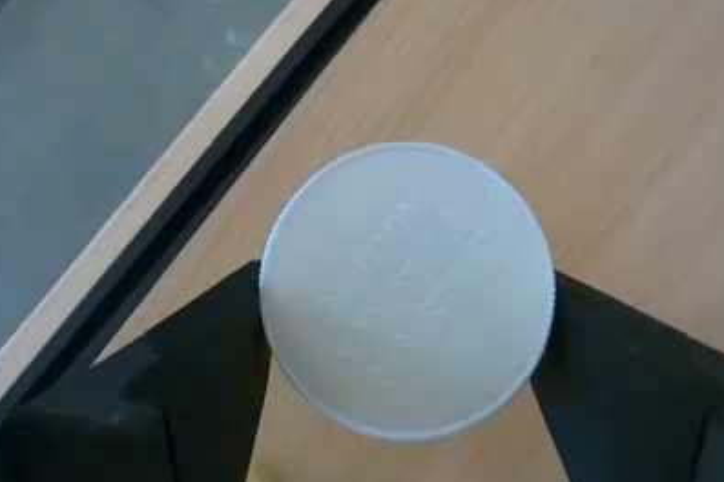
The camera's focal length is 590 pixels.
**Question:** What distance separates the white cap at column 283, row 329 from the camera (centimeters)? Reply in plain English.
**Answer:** In this image, the depth of the white cap at column 283, row 329 is roughly 8.6 cm.

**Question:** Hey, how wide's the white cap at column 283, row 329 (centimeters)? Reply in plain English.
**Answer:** The estimated width of the white cap at column 283, row 329 is 4.2 cm.

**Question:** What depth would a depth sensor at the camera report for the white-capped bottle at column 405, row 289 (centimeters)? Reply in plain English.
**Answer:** The depth at the white-capped bottle at column 405, row 289 is 8.4 cm.

